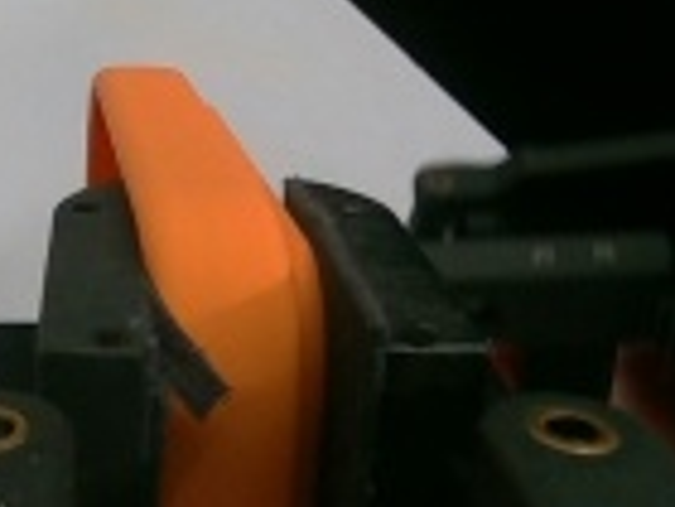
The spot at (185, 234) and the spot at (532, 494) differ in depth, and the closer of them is the spot at (532, 494).
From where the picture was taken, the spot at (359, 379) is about 8 cm away.
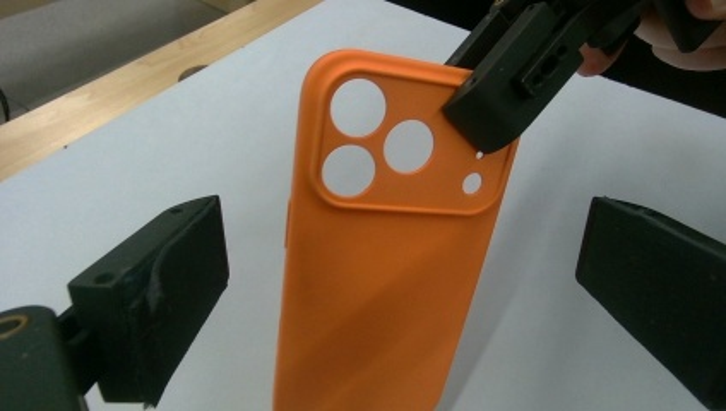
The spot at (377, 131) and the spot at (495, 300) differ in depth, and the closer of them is the spot at (377, 131).
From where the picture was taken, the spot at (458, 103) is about 11 cm away.
